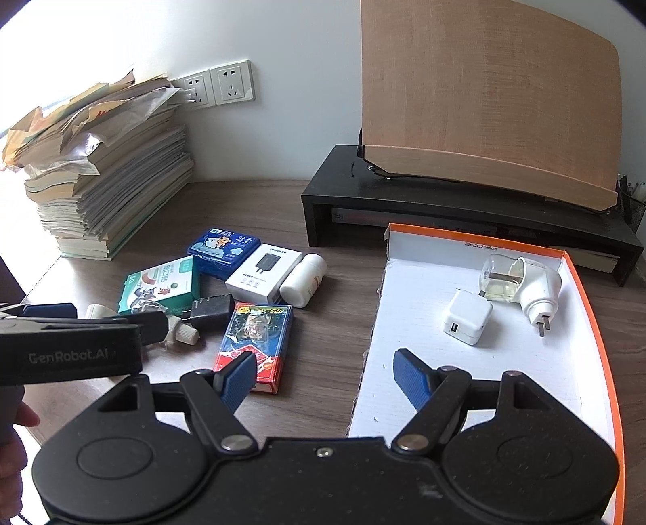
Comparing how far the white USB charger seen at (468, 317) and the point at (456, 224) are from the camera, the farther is the point at (456, 224).
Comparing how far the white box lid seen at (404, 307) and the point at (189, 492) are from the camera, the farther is the white box lid seen at (404, 307).
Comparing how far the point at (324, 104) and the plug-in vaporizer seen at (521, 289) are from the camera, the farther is the point at (324, 104).
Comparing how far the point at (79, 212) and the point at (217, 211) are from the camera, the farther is the point at (217, 211).
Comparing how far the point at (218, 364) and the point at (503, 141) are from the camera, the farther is the point at (503, 141).
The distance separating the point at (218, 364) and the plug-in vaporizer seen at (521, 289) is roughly 29.9 centimeters.
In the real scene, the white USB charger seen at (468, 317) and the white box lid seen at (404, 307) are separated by 7.2 centimeters, point to point.
